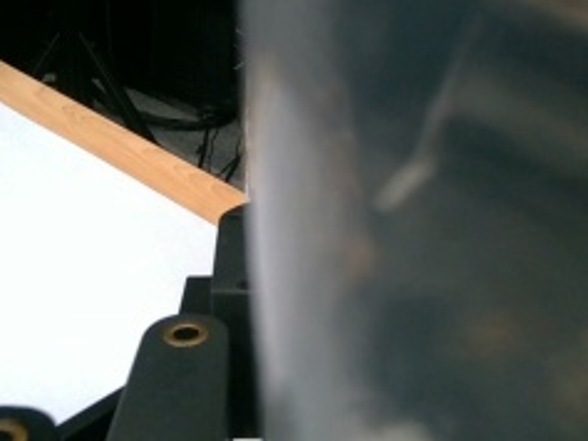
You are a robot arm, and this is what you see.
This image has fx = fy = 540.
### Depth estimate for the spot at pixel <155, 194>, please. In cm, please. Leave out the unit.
47.6

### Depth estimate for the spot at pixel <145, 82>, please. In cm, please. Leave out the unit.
177.5

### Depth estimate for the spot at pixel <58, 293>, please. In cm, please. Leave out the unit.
37.6

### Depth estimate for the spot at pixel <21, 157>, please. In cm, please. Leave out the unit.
47.8

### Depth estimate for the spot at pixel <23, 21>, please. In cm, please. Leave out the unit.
135.9

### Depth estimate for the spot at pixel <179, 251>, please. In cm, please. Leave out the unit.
43.0

